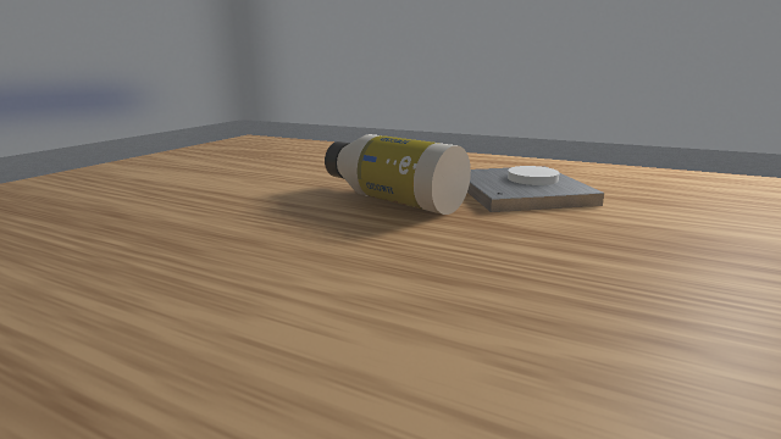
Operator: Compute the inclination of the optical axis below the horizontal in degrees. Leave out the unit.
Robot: 19
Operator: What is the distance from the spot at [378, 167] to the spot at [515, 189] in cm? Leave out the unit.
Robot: 10.5
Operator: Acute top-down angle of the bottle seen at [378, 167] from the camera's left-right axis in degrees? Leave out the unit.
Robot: 41
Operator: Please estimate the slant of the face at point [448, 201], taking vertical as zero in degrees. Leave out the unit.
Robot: 0
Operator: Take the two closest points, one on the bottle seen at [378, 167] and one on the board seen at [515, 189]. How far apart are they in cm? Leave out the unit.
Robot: 1.3
